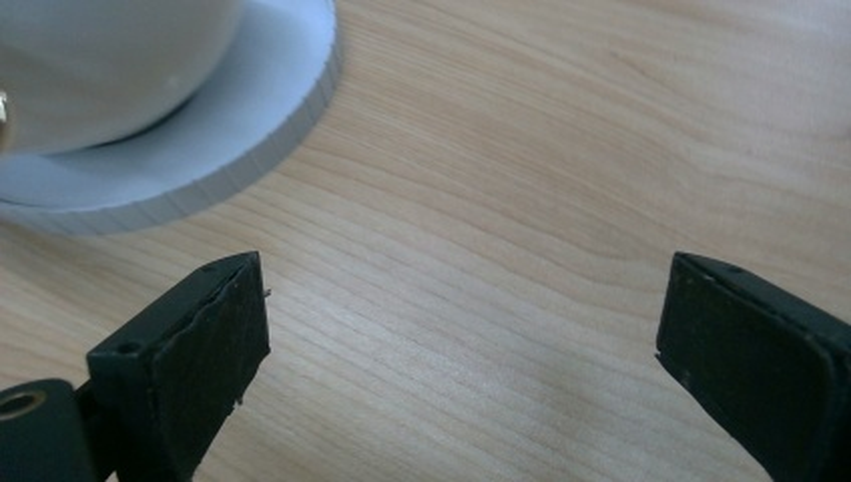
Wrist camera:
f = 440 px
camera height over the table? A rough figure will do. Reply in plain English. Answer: It's 14 centimetres up.
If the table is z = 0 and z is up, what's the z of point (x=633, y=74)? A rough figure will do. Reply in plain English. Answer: It's 0 centimetres up.
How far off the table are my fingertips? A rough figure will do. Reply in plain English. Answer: The drop is 3 centimetres.
